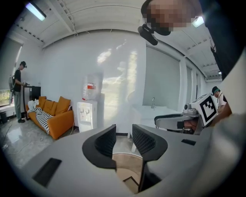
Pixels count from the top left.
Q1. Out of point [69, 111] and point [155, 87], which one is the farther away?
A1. point [155, 87]

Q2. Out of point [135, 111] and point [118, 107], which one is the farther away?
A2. point [118, 107]

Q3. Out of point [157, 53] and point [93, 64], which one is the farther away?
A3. point [157, 53]

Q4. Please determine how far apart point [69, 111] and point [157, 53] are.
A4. approximately 2.84 m

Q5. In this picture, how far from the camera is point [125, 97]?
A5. approximately 1.24 m

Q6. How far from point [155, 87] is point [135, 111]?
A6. approximately 0.91 m

